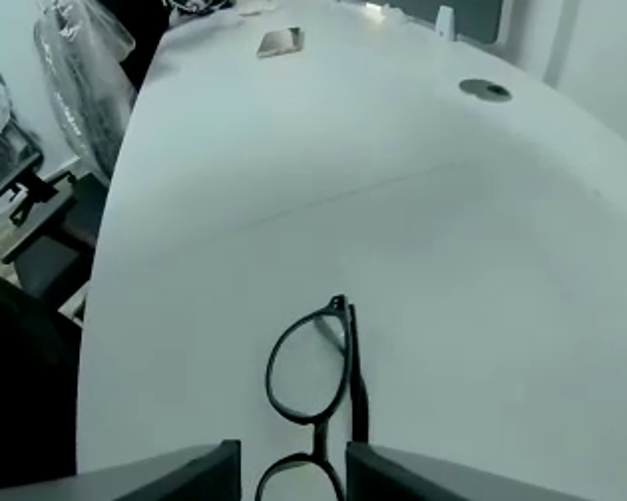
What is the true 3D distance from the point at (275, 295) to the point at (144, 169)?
25.4 centimeters.
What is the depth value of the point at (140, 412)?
15.2 centimeters.
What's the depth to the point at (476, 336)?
15.9 centimeters.
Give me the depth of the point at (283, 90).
39.2 centimeters.
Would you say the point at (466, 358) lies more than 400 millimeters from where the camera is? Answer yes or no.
No.
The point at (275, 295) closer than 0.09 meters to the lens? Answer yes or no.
No.
